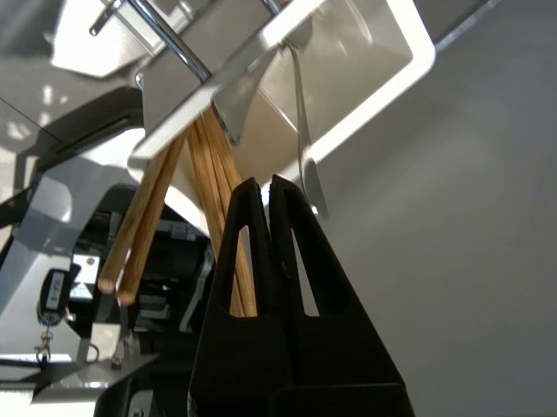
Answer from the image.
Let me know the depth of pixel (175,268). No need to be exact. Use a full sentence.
From the viewpoint of this photo, pixel (175,268) is 25 in away.
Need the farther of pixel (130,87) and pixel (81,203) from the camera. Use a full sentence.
Between pixel (130,87) and pixel (81,203), the object deeper in the scene is pixel (130,87).
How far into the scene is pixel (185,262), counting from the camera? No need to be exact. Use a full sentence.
The distance from the camera to pixel (185,262) is 25 in.
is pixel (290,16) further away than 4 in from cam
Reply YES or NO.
YES
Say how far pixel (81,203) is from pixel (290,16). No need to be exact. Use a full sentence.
The distance of pixel (81,203) from pixel (290,16) is about 19 in.
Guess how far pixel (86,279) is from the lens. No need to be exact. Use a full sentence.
Pixel (86,279) has a depth from the camera of 26 in.
